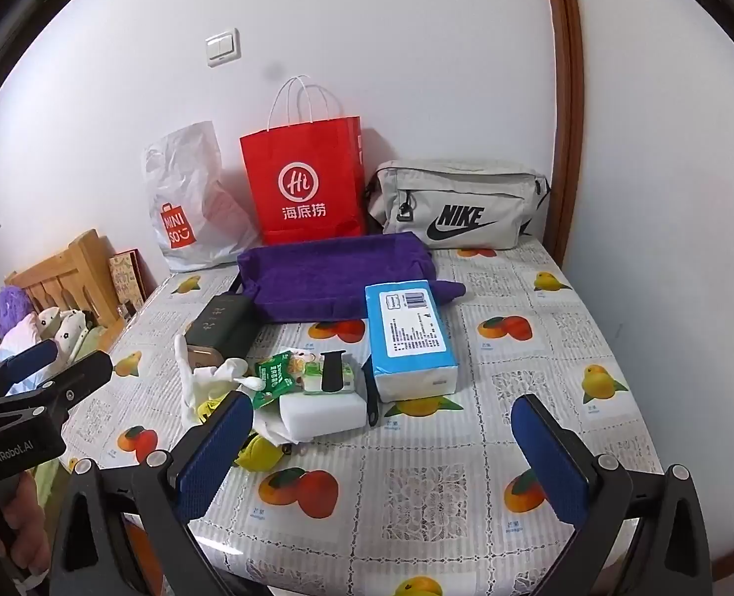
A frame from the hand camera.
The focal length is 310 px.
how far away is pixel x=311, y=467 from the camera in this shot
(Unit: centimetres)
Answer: 27.7 centimetres.
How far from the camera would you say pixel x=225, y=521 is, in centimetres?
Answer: 22.1 centimetres.
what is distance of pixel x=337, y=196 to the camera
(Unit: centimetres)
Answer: 58.9 centimetres.
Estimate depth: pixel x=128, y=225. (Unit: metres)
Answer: 0.768 metres.
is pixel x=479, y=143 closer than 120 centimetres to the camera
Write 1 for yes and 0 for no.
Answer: 1
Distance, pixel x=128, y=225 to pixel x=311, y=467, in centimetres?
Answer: 98.3 centimetres.
